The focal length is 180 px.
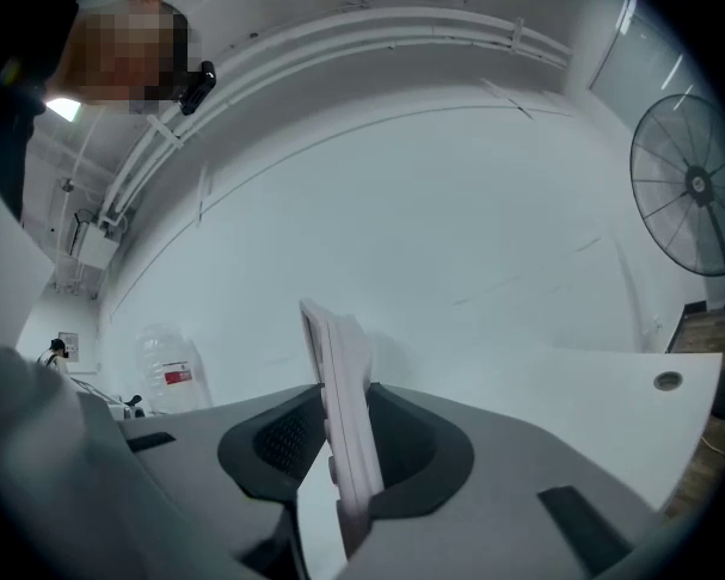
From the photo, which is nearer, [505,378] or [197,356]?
[505,378]

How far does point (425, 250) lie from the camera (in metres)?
0.649

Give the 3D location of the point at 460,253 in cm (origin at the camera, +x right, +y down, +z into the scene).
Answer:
(36.6, -13.6, 62.3)

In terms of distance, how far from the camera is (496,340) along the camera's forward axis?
21.47 inches

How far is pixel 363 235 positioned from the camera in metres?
0.702

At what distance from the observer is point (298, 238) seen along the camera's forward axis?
75.0 centimetres

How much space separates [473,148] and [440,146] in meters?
0.177

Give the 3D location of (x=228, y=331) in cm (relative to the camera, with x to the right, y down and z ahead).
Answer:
(-64.2, 19.8, 73.3)

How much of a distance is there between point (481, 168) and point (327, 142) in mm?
819

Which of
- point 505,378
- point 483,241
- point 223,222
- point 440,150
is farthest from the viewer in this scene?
point 223,222

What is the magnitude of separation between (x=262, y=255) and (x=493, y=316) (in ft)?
3.255

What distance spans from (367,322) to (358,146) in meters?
0.892

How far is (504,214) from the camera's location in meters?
0.616

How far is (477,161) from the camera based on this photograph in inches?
26.77

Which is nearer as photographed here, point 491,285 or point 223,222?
point 491,285

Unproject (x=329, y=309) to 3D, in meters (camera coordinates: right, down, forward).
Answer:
(-0.126, 0.075, 0.670)

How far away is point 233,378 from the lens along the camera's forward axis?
687mm

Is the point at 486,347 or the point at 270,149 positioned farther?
the point at 270,149

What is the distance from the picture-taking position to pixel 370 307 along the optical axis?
64.5cm

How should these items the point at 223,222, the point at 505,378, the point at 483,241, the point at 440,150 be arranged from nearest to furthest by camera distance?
1. the point at 505,378
2. the point at 483,241
3. the point at 440,150
4. the point at 223,222

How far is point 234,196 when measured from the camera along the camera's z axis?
35.20 inches

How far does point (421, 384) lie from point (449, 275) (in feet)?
1.316

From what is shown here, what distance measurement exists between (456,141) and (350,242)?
791mm
